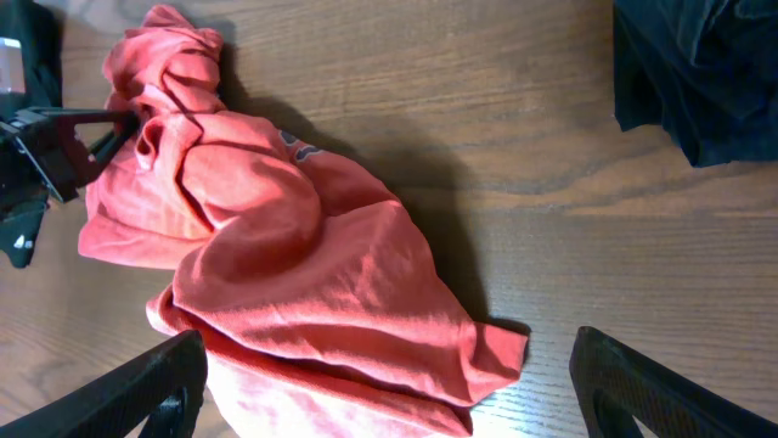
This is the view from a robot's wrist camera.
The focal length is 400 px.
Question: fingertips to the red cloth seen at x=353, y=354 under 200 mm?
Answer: Yes.

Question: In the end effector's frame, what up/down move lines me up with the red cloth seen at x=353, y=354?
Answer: Down 86 mm.

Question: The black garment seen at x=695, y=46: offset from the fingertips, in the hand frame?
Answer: Right 121 mm / up 68 mm / forward 96 mm.

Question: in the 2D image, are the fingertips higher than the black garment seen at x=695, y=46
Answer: No.

